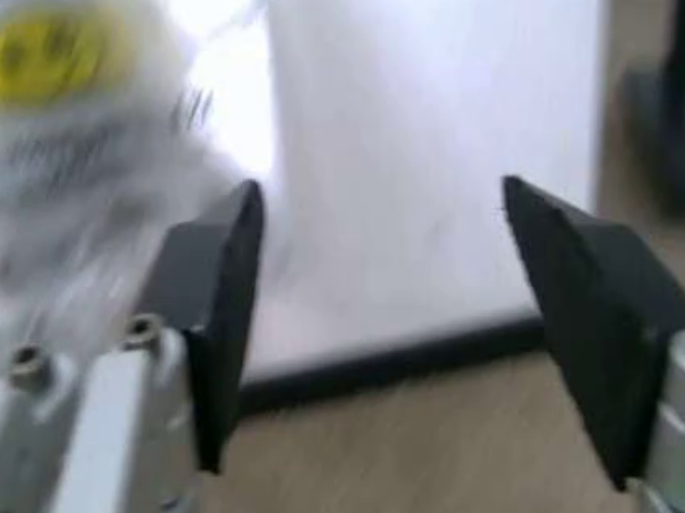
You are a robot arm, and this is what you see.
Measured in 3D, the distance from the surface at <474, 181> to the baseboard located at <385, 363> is twenty centimetres.
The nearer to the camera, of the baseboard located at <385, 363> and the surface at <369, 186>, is the surface at <369, 186>.
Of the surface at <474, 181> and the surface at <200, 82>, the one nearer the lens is the surface at <200, 82>.
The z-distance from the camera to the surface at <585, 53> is fifty-four centimetres.
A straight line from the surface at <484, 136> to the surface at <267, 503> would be thirty-eight centimetres long.
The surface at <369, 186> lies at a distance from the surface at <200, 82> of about twenty-two centimetres.
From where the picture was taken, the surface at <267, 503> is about sixty centimetres away.
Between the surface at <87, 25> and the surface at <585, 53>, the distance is forty-eight centimetres.
